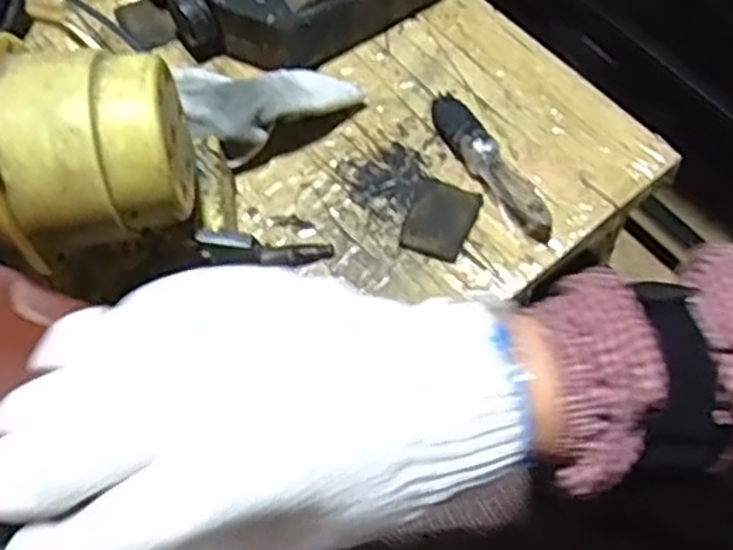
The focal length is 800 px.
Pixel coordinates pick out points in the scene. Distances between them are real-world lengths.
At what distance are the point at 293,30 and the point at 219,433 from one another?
427 millimetres

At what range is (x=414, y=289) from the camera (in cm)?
56.1

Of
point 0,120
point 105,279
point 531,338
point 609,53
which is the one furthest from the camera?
point 609,53

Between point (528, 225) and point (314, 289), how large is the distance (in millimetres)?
319

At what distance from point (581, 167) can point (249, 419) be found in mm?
414

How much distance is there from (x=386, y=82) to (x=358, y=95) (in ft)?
0.13

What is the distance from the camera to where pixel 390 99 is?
25.25 inches

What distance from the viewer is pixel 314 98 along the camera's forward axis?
0.60 m

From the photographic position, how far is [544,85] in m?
0.64

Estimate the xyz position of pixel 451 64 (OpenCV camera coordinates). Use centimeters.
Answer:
(7.2, -17.6, 65.3)

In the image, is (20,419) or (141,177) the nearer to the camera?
(20,419)

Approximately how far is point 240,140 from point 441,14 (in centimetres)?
23.0

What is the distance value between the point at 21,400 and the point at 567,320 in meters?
0.19

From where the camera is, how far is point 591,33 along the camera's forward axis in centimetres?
118.5

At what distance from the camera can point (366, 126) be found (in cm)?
62.9

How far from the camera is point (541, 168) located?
59.8 centimetres

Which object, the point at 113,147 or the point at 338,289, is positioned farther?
the point at 113,147

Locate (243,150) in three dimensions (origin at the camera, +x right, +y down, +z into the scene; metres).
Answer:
(-0.089, -0.092, 0.592)

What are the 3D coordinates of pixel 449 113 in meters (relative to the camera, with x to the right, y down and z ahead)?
(0.066, -0.127, 0.616)

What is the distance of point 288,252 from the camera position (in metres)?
0.48

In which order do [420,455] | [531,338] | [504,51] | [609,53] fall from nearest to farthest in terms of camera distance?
[420,455] < [531,338] < [504,51] < [609,53]

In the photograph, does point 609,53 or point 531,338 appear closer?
point 531,338

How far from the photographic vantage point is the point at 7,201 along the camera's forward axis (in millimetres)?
389
